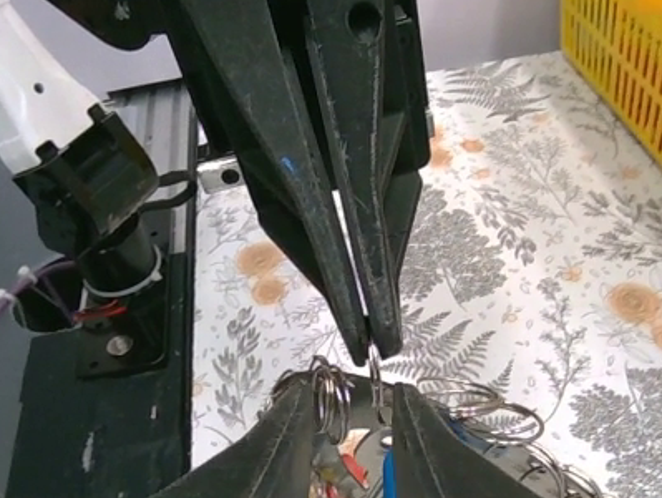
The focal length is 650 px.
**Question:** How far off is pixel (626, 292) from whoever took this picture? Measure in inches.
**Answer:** 19.1 inches

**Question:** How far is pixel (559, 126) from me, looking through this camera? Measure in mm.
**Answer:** 647 millimetres

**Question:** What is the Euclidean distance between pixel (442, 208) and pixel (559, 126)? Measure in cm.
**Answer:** 16.6 centimetres

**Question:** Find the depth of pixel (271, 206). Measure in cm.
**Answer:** 20.0 centimetres

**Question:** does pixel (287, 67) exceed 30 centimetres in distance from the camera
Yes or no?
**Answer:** no

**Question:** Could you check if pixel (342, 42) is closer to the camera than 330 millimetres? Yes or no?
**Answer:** yes

